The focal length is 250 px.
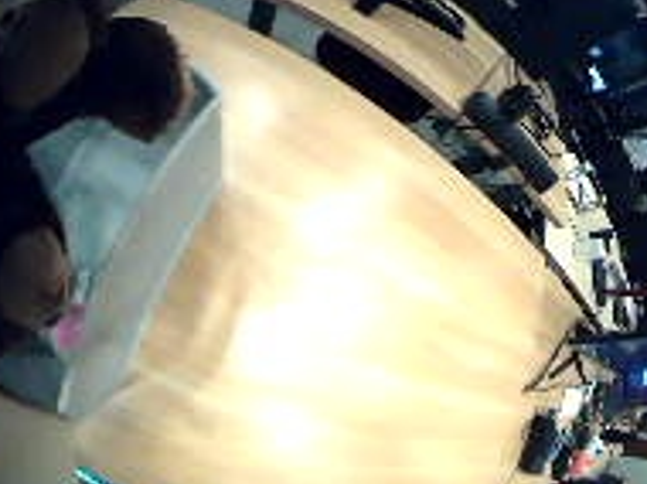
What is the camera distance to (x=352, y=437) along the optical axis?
0.324 m

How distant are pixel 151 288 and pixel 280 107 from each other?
1.048 feet

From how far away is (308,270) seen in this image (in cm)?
35.3

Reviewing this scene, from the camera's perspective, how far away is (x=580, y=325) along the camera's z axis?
67.4 centimetres

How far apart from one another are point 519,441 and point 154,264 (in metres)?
0.958

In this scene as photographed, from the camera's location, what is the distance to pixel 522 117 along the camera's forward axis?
36.8cm

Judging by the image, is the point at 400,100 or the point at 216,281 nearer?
the point at 216,281

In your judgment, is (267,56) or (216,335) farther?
(267,56)

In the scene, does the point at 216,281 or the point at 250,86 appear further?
the point at 250,86

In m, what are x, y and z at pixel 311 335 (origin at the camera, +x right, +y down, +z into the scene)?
(-0.018, 0.128, 0.338)

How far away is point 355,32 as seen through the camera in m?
0.386

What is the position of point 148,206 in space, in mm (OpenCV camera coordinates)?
(-131, -26, 171)

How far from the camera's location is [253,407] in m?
0.296

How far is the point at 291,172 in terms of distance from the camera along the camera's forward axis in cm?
37.0

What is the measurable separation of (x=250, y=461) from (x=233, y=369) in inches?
5.52

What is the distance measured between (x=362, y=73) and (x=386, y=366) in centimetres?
91.3

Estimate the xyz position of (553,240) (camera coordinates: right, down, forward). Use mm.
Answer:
(779, -6, 658)

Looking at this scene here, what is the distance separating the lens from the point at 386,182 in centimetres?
42.1

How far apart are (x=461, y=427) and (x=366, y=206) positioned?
46.6 centimetres

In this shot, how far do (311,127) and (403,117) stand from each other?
25.25 inches

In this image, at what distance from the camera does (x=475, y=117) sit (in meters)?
0.419

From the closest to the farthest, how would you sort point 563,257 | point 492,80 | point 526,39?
1. point 526,39
2. point 492,80
3. point 563,257

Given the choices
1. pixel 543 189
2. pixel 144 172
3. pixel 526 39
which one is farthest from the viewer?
pixel 543 189
